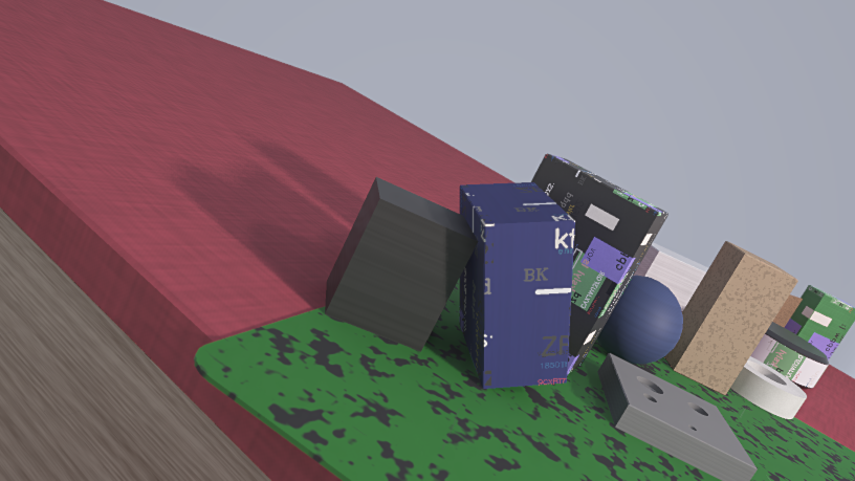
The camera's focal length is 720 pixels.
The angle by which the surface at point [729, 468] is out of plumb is 0 deg.
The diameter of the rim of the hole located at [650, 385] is 0.6 in.
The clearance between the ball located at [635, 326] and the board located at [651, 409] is 0.9 in.
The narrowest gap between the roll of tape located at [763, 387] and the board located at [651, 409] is 4.9 in.
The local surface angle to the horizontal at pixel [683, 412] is 0 deg.
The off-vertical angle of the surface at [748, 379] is 0 deg.
